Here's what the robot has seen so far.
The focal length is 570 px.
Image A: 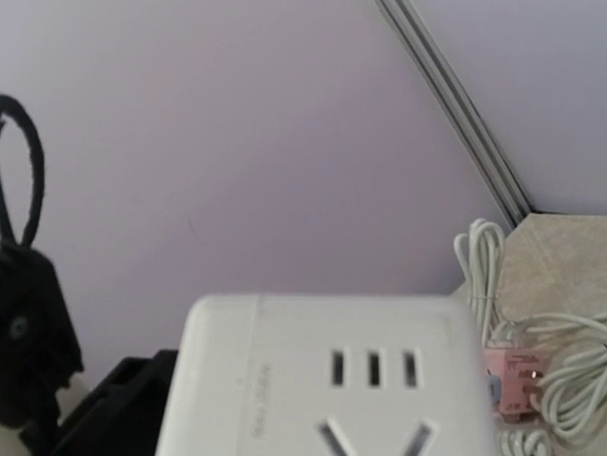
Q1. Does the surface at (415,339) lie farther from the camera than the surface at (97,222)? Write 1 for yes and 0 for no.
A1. 0

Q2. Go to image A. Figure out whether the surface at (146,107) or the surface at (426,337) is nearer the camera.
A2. The surface at (426,337) is in front.

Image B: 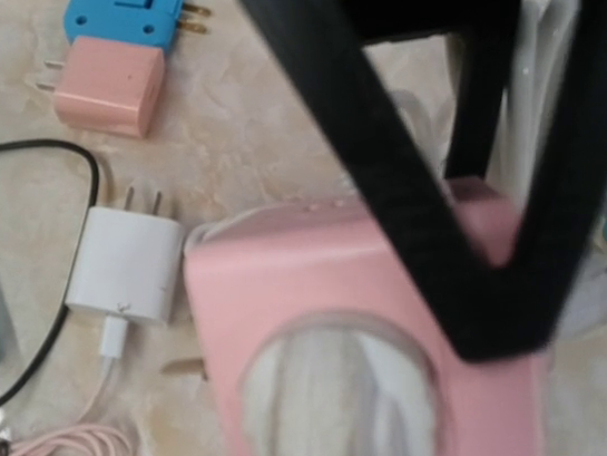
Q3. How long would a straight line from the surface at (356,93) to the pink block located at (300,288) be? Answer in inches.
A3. Best guess: 1.4 inches.

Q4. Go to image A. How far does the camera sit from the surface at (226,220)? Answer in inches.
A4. 27.8 inches, roughly.

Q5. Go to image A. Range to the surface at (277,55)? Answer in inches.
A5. Maybe 28.5 inches.

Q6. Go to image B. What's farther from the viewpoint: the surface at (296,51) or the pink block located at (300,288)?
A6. The pink block located at (300,288) is the farther one.

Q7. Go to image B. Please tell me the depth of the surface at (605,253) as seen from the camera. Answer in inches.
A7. Close to 11.3 inches.

